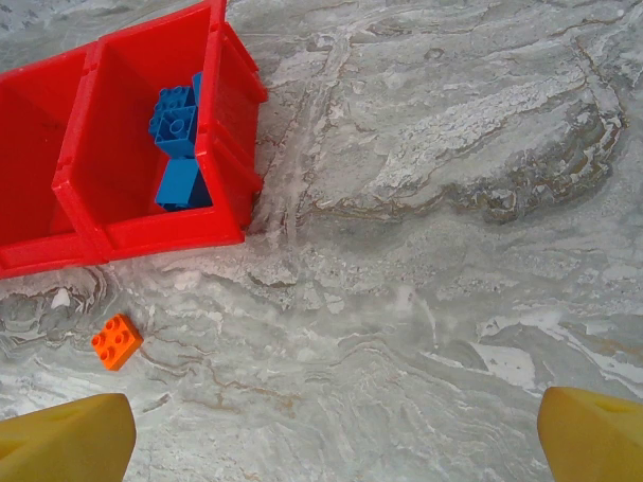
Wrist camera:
Am I closer to the small orange lego or to the red container tray at <23, 207>?

the small orange lego

